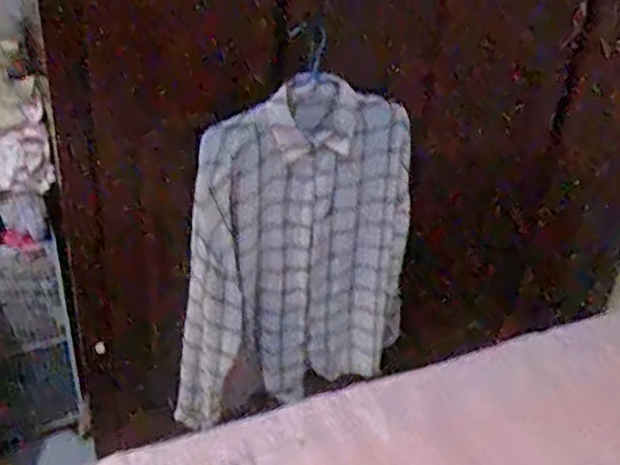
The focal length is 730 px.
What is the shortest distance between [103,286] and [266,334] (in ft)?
1.143

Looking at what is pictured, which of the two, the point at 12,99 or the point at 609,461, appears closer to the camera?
the point at 609,461

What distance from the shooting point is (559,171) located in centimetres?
149.4

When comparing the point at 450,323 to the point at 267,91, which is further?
the point at 450,323

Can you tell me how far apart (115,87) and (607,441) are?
94.7 cm

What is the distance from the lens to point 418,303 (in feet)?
5.079

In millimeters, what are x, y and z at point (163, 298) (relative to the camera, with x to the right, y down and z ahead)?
(-306, 139, 1513)

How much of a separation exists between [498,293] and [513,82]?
0.448 metres

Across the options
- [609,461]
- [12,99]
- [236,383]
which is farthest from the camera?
[236,383]

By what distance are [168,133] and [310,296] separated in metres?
0.408

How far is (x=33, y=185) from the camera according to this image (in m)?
1.289

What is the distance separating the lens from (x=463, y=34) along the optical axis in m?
1.291

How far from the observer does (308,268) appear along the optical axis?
4.496 feet

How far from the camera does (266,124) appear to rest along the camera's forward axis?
1.162 metres

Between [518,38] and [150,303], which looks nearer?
[518,38]

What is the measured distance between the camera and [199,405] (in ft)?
4.533

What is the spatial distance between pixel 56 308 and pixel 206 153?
50.1 cm

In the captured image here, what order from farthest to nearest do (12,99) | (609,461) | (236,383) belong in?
1. (236,383)
2. (12,99)
3. (609,461)

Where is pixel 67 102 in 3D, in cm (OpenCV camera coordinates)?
(-41.6, -22.2, 123.5)

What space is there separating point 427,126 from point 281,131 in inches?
13.07

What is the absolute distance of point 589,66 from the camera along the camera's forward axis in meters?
1.399

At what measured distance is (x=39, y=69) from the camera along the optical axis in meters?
1.248

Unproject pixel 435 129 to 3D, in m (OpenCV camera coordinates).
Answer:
(0.233, -0.192, 1.381)
